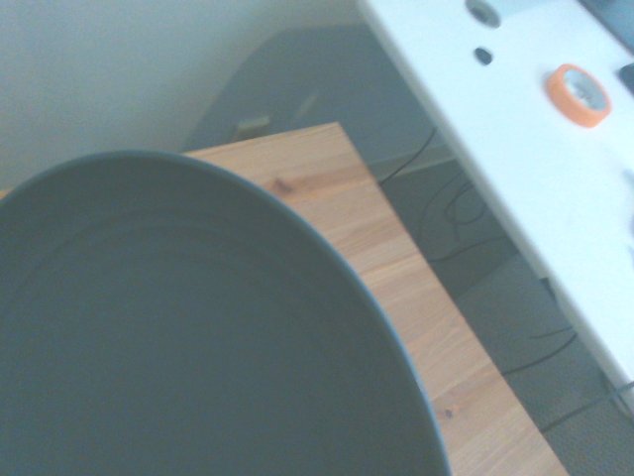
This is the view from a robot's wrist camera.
> Of the two, the spot at (452,316) and the white desk located at (526,149), which one is farther back?
white desk located at (526,149)
> What distance is the orange tape roll located at (578,94) from the camera at? Give it in centimetres. Digits only.
92
> Judge whether the spot at (368,251) lies more than 25 cm away from the camera. Reply YES or NO.
YES
